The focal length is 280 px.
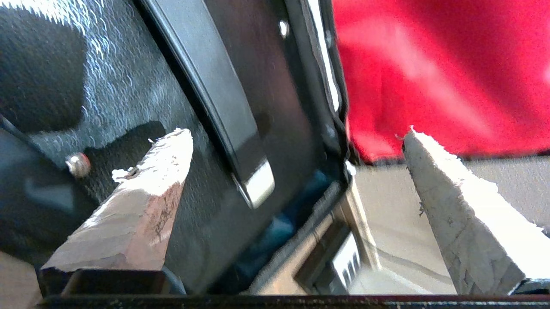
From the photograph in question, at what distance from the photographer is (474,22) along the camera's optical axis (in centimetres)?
18.2

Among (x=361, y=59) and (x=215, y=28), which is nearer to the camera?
(x=215, y=28)

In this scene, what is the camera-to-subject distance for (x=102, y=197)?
15.3 centimetres

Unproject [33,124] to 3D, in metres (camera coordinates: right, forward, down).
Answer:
(-0.111, 0.126, -0.015)

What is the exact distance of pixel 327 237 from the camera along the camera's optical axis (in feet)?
2.002

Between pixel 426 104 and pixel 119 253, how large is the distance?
0.242m

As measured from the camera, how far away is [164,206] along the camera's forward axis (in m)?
0.088

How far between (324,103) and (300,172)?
0.221 ft

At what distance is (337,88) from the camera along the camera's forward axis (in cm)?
24.7

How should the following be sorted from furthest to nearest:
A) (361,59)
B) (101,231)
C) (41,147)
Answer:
1. (361,59)
2. (41,147)
3. (101,231)

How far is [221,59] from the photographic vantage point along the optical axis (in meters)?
0.172

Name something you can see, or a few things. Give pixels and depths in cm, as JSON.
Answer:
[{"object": "handle", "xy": [224, 107], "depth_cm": 18.1}, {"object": "shiny sticker", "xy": [107, 64], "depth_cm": 14.0}]

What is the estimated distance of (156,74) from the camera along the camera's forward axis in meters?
0.156

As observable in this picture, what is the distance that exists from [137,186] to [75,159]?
3.27 inches

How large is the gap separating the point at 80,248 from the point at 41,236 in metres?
0.102

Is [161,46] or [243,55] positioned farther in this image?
[243,55]

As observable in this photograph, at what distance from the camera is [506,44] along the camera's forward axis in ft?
0.604

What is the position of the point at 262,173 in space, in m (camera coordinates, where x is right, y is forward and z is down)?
(-0.012, 0.221, 0.013)
